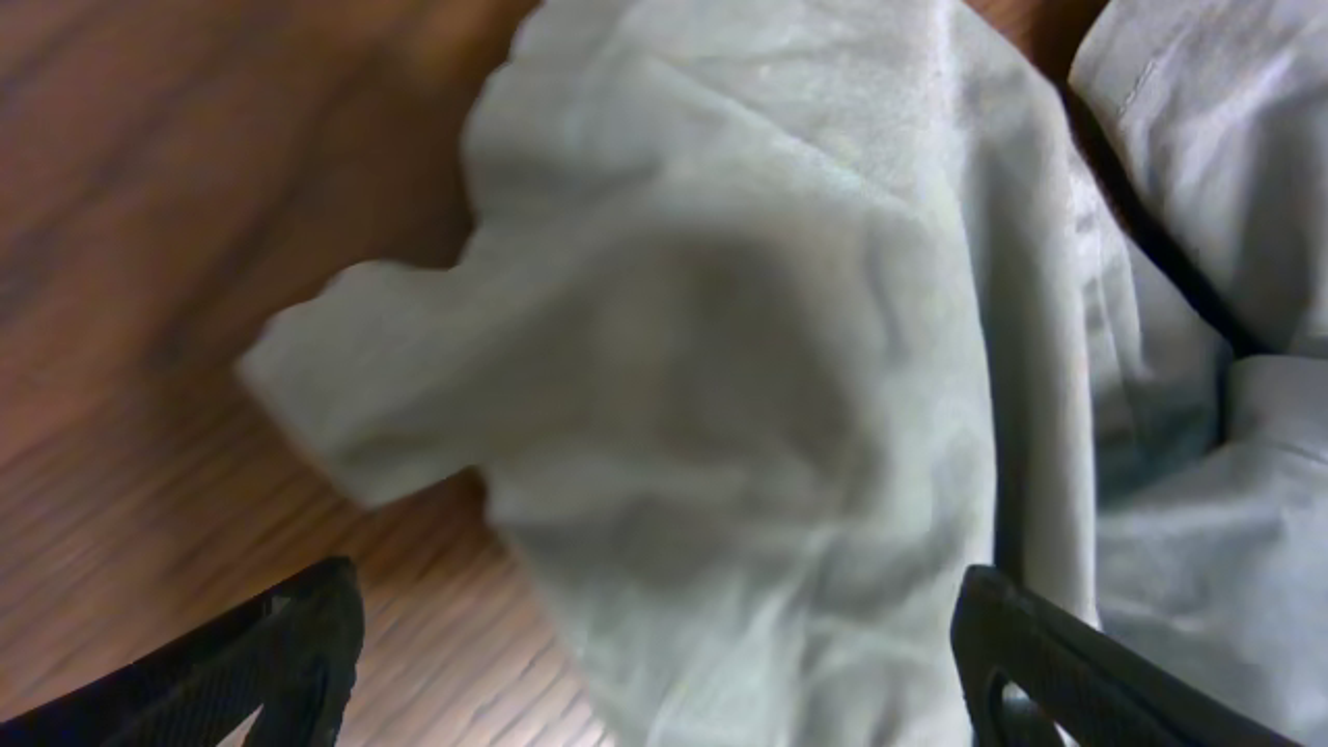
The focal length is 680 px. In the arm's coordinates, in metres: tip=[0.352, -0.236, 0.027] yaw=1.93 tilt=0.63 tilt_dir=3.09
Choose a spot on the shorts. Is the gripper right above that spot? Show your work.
Shorts: pixel (727, 353)
Going straight down, the gripper lands at: (616, 587)
Error right in the picture: about 0.012 m
Error up in the picture: about 0.039 m
Picture right, in the arm's axes = (cos(yaw), sin(yaw)) = (cos(1.93), sin(1.93)) = (-0.352, 0.936)
Picture up, in the arm's axes = (-sin(yaw), cos(yaw)) = (-0.936, -0.352)
Move = error right * picture right + error up * picture up = 0.012 * (-0.352, 0.936) + 0.039 * (-0.936, -0.352) = (-0.041, -0.002) m
Goal = tip + move = (0.352, -0.236) + (-0.041, -0.002) = (0.311, -0.238) m
Length of the move = sqrt((-0.041)^2 + (-0.002)^2) = 0.041 m
Lined up (within 0.02 m)? 0.041 >= 0.02, so no
